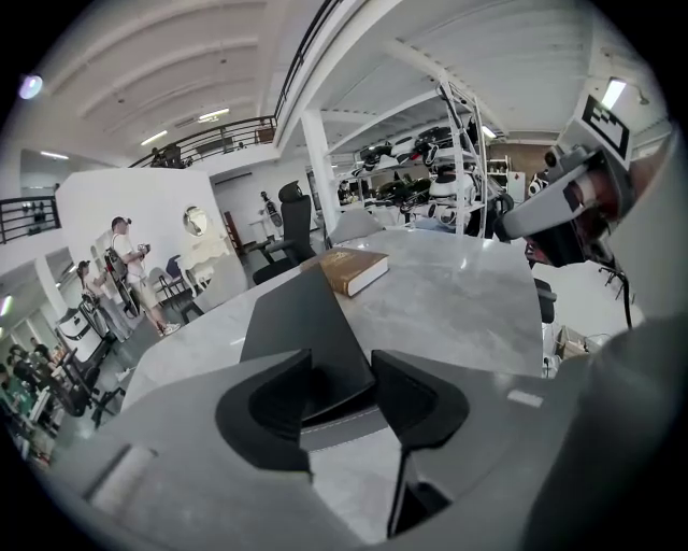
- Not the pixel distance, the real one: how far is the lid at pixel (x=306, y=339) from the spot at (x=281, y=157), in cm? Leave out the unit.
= 543.2
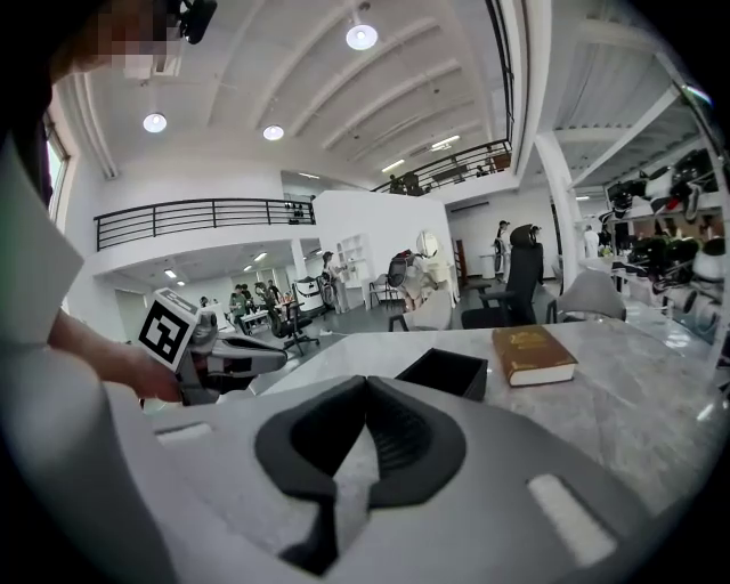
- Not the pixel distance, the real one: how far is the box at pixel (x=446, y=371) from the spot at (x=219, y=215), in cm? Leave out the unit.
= 560.1
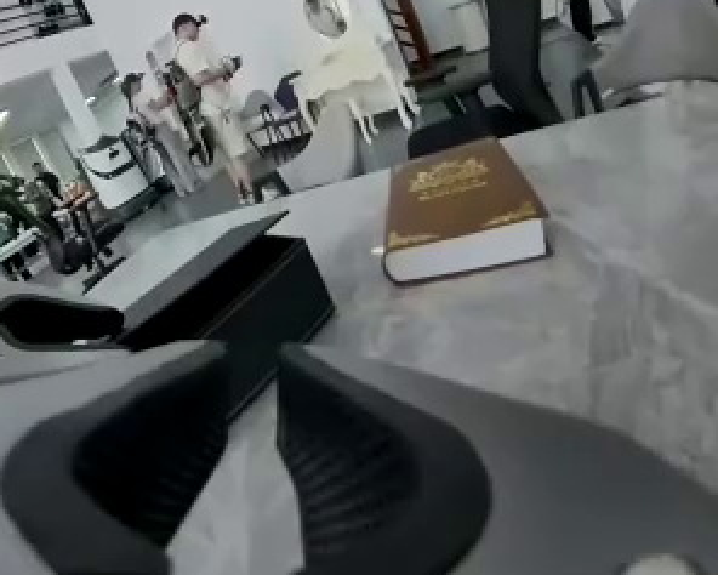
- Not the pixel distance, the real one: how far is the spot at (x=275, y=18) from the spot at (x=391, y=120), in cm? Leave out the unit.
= 161.2
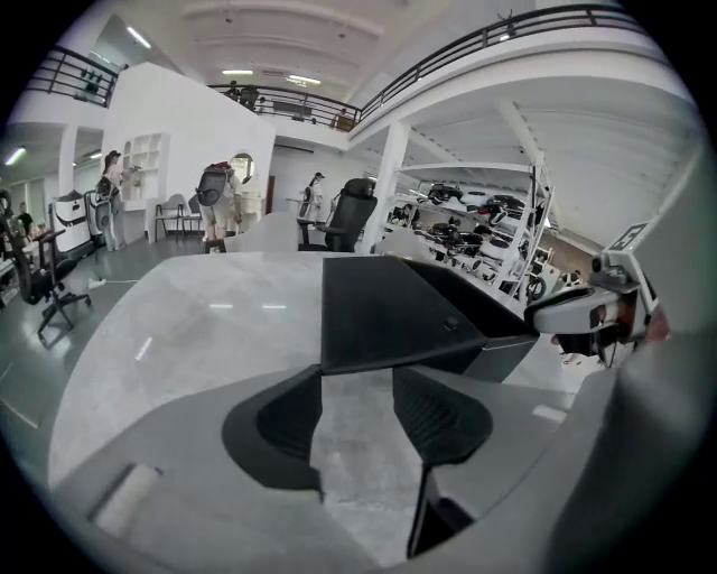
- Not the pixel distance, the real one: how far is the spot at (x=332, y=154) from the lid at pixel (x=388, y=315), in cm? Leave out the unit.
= 595.4
